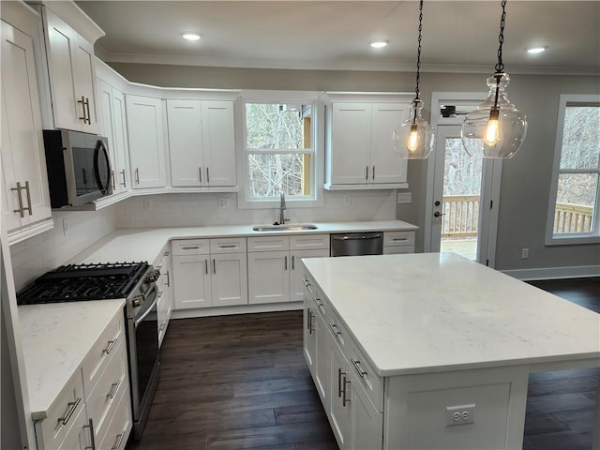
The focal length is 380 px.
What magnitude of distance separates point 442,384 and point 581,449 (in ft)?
4.81

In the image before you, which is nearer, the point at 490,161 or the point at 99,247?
the point at 99,247

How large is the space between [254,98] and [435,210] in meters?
2.59

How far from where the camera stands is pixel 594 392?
2719 mm

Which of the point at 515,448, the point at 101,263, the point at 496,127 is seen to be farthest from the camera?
the point at 101,263

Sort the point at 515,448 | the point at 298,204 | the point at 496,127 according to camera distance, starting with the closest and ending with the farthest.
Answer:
the point at 515,448 → the point at 496,127 → the point at 298,204

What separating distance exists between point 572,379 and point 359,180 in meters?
2.60

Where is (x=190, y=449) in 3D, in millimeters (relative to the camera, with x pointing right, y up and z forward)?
(-623, -1281, 2193)

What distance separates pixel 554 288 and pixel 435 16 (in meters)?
3.75

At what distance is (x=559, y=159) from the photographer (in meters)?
5.01

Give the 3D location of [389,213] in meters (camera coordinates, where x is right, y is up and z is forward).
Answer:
(1.11, 0.15, 4.77)

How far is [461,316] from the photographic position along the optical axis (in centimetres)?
178

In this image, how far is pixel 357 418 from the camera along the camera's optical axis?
168 centimetres

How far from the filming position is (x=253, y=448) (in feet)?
7.23

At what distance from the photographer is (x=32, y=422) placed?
116 cm

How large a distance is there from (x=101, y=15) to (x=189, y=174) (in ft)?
5.22

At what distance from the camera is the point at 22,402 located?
3.42ft

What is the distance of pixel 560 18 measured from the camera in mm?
2992

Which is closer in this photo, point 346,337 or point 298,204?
point 346,337

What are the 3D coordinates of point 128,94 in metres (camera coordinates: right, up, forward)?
(-1.57, 1.20, 3.53)

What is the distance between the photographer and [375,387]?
1.44 m

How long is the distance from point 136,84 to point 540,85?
4717mm

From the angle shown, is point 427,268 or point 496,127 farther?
point 427,268
